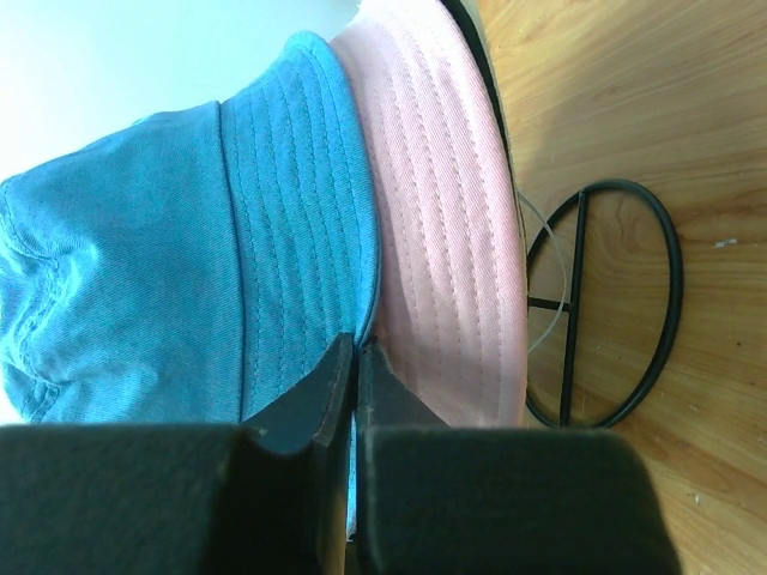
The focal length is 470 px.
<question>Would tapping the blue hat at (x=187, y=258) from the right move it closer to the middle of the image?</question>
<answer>no</answer>
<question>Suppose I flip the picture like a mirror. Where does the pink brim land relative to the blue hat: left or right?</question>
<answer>left</answer>
